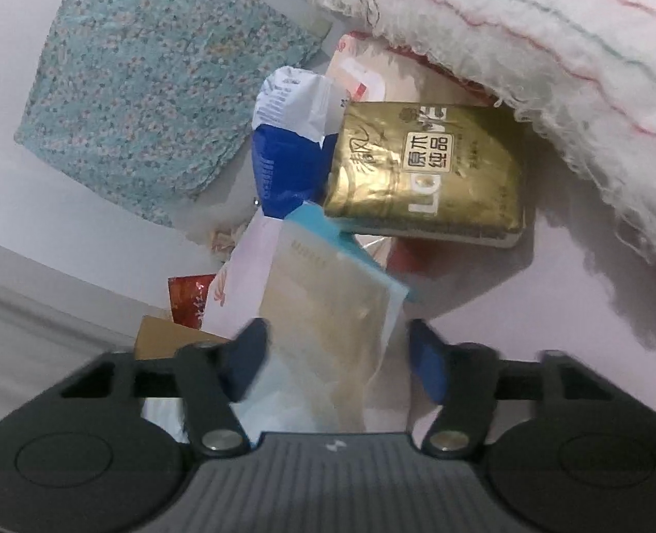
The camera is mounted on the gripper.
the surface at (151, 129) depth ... 1.63 m
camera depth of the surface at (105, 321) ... 1.61 m
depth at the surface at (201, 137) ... 1.69 m
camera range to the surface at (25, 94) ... 1.39 m
